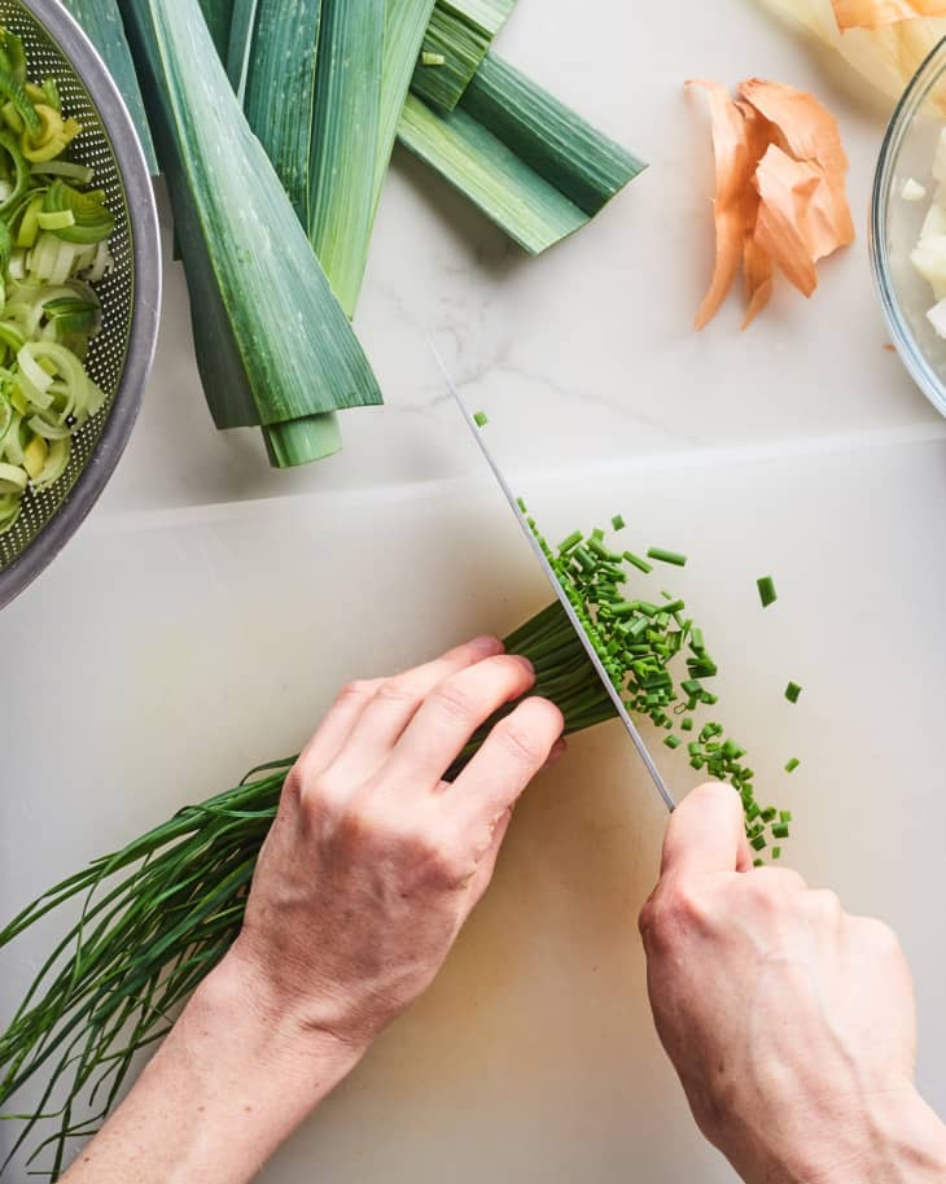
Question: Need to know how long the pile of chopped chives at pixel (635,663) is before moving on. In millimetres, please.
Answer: approx. 158 mm

